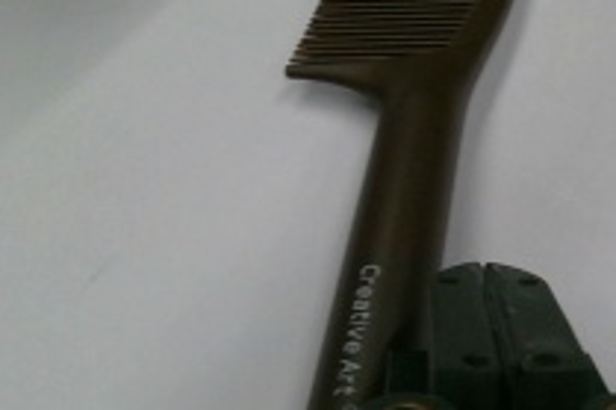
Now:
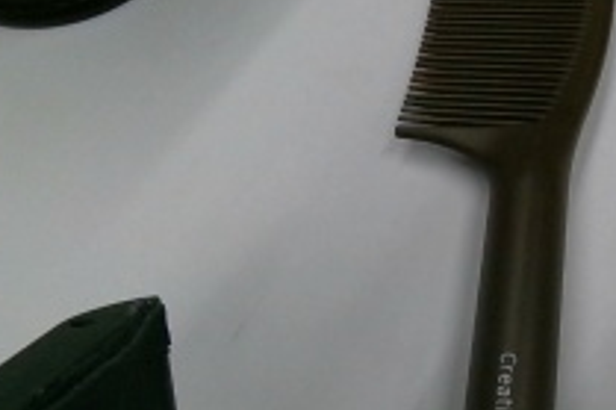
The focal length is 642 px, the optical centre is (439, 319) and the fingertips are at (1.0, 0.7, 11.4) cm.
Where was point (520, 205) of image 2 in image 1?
[404, 124]
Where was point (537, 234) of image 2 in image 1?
[422, 152]
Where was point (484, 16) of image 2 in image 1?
out of view
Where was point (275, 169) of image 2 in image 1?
[161, 117]
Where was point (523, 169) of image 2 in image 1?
[410, 90]
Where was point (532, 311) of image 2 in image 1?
[407, 224]
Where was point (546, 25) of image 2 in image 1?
out of view
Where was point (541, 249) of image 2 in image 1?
[424, 166]
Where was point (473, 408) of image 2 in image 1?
[335, 326]
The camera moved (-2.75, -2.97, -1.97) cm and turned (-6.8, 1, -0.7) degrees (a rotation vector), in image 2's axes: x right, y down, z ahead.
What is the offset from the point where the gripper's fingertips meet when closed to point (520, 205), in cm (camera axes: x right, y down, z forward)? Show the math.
Same point in image 1: (404, 124)
Lens distortion: small
With the camera's turn undone = (404, 124) rotated by (6.8, -1, 0.7) degrees = (394, 36)
Parallax in y = 36 − 205 = -169 px
Pixels from centre = 36 − 319 = -283 px
Depth = (focal length × move down − pixels from centre × move ahead) / parallax = (642 × (-2.97) − (-283) × (-1.97)) / (-169) = (-1906.74 − 557.51) / (-169) = -2464.25 / (-169) = 14.6 cm
Right of the camera = (x − centre x) × depth / focal length = (520 − 439) × 14.6 / 642 = 1.8 cm
Down from the camera = (y − centre y) × depth / focal length = (205 − 319) × 14.6 / 642 = -2.6 cm
From the fingertips = (right, down, depth) − fingertips = (1.8, -2.6, 14.6) − (1.0, 0.7, 11.4) = (0.8, -3.3, 3.2) cm
Between the fingers? no
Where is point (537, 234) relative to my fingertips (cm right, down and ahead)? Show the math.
Same point in image 1: (422, 152)
Lens distortion: small
With the camera's turn undone = (422, 152) rotated by (6.8, -1, 0.7) degrees = (412, 67)
Parallax in y = 67 − 234 = -167 px
Pixels from centre = 67 − 319 = -252 px
Depth = (focal length × move down − pixels from centre × move ahead) / parallax = (642 × (-2.97) − (-252) × (-1.97)) / (-167) = (-1906.74 − 496.44) / (-167) = -2403.18 / (-167) = 14.4 cm
Right of the camera = (x − centre x) × depth / focal length = (537 − 439) × 14.4 / 642 = 2.2 cm
Down from the camera = (y − centre y) × depth / focal length = (234 − 319) × 14.4 / 642 = -1.9 cm
From the fingertips = (right, down, depth) − fingertips = (2.2, -1.9, 14.4) − (1.0, 0.7, 11.4) = (1.2, -2.6, 3.0) cm
Between the fingers? no
